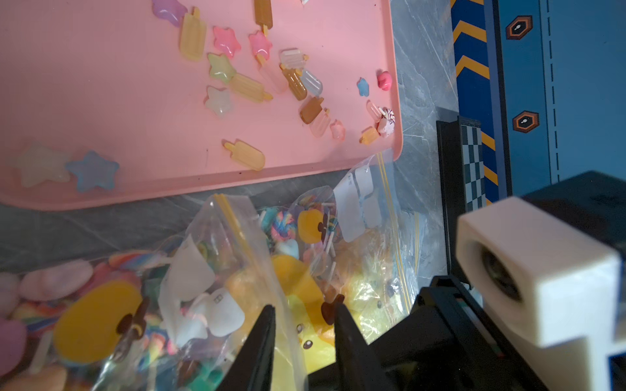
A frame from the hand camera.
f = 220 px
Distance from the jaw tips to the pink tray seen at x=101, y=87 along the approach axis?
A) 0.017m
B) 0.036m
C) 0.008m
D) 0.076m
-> D)
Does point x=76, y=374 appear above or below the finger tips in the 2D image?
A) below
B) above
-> A)
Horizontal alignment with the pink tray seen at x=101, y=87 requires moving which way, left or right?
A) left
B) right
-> A)
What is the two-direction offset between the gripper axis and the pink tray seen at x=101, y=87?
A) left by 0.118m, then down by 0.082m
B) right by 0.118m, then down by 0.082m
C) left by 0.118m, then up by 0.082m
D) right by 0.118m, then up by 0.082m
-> C)
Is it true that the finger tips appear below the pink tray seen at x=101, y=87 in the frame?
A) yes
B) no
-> A)
